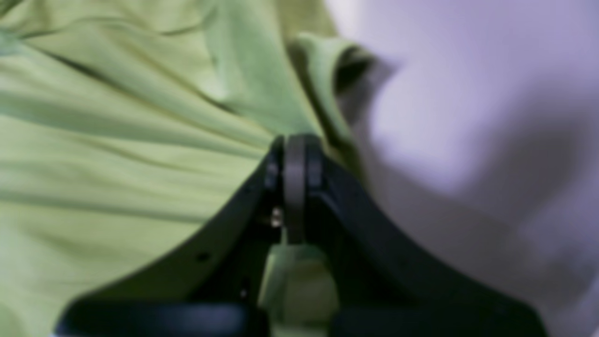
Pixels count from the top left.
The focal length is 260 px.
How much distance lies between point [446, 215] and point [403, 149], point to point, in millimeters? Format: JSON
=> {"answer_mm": 39}
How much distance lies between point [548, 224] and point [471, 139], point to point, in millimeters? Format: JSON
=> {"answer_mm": 60}
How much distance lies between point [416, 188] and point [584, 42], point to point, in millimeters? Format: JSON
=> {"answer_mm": 121}
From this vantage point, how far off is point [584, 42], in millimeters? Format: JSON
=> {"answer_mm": 132}
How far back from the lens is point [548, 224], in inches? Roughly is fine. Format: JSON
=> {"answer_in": 5}
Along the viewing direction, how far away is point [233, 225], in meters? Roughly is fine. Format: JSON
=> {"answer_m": 0.07}
